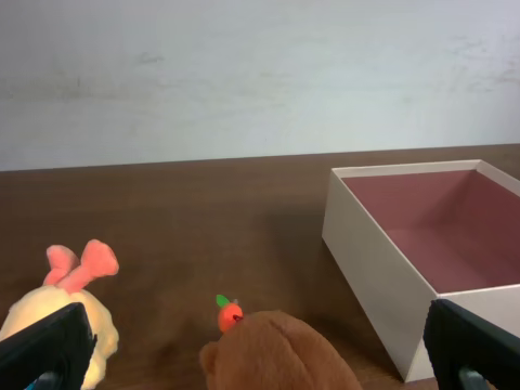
### Is the fingertip distance to the brown plush shorter than 7 centimetres?
No.

